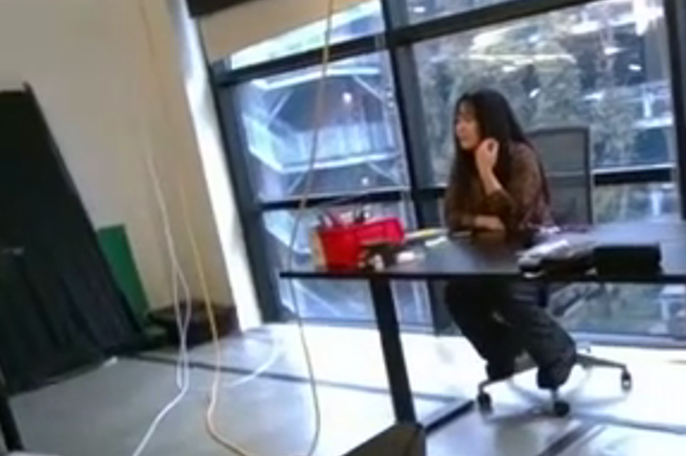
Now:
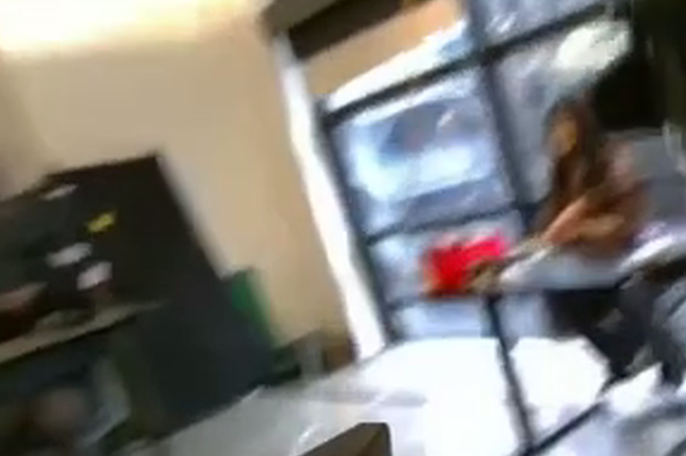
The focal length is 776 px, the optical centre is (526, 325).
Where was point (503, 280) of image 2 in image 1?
[397, 263]
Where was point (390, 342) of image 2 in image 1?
[272, 317]
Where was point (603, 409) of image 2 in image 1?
[484, 402]
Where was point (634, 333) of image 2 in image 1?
[521, 331]
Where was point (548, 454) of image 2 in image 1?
[428, 441]
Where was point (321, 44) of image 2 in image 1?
[222, 1]
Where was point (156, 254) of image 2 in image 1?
[17, 199]
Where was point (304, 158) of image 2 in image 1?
[196, 116]
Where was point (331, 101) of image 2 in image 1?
[229, 61]
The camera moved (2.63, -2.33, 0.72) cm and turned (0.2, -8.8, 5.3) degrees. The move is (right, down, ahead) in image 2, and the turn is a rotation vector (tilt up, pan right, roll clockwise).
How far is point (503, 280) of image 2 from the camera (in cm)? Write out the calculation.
Same point in image 1: (397, 263)
Lens distortion: small
Corrected for the turn = (397, 263) rotated by (-0.2, 8.8, -5.3) degrees = (512, 273)
Disparity in x = 512 − 503 = 9 px, too small to triangulate
Estimated depth ≈ 248.2 cm
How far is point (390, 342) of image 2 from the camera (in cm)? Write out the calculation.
Same point in image 1: (272, 317)
Lens distortion: small
Corrected for the turn = (272, 317) rotated by (-0.2, 8.8, -5.3) degrees = (399, 337)
Disparity in x = 399 − 390 = 9 px, too small to triangulate
Estimated depth ≈ 522.4 cm
